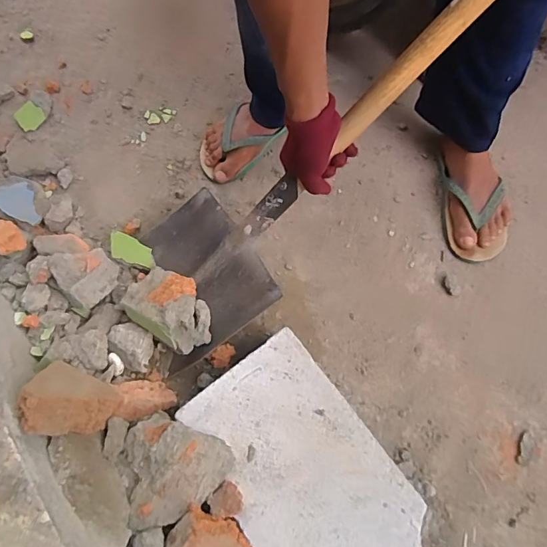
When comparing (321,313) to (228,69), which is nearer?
(321,313)

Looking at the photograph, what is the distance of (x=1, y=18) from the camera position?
88.9 cm

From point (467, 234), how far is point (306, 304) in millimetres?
311

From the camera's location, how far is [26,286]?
0.66 m

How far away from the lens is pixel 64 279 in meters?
0.64

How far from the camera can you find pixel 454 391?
28.29 inches

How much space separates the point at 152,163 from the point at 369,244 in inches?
17.36

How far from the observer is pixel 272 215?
63.4 centimetres

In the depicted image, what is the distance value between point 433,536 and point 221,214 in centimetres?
53.6

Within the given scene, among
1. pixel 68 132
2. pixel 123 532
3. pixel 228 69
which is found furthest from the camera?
pixel 228 69

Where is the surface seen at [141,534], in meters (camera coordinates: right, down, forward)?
(-0.154, 0.294, 0.525)

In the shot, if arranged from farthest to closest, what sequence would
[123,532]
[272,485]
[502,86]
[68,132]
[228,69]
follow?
[228,69] > [68,132] > [502,86] > [272,485] > [123,532]

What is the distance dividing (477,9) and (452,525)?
0.66 m

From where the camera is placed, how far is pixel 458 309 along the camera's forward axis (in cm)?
76.5

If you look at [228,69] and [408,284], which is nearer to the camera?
[408,284]

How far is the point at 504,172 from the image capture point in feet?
2.87

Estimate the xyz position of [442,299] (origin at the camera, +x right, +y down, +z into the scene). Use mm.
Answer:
(281, 36, 766)

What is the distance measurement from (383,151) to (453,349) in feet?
1.25

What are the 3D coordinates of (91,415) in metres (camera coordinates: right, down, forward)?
(-0.225, 0.169, 0.531)

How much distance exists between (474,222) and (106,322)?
2.110 ft

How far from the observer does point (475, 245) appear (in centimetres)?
77.9

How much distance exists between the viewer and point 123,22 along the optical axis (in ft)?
3.04

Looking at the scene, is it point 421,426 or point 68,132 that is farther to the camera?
point 68,132
